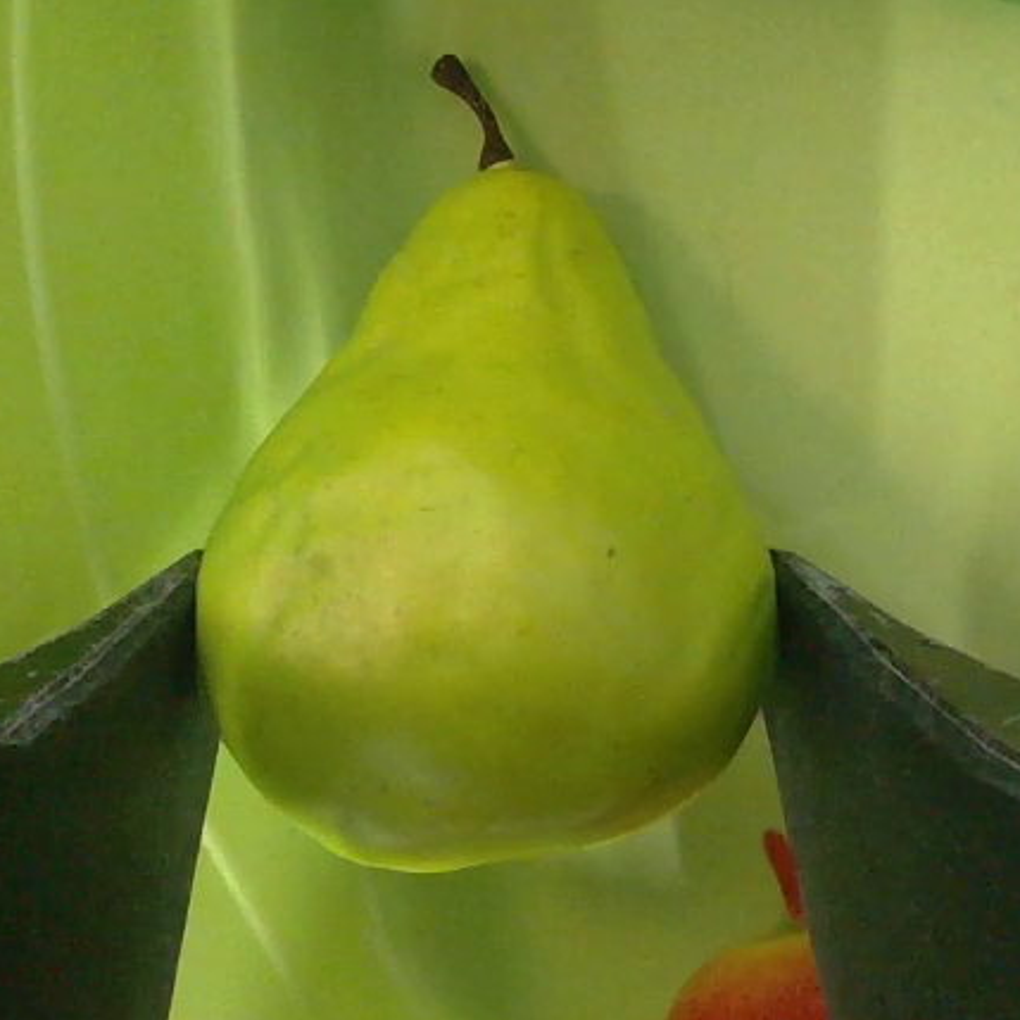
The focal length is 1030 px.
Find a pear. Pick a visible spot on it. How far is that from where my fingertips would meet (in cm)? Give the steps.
Where the fingertips would meet: at (497, 576), depth: about 14.9 cm
Pear: at (488, 559), depth: about 10.4 cm
Forward = object depth - fingertip depth = 10.4 - 14.9 = -4.5 cm
Right of the fingertips: about -0.1 cm
Down from the fingertips: about -0.7 cm
Distance = sqrt(forward^2 + right^2 + down^2) = sqrt((-4.5)^2 + (-0.1)^2 + (-0.7)^2) = 4.6 cm
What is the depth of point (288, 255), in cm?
16.2
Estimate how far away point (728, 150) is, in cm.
14.8
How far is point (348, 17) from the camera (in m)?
0.156
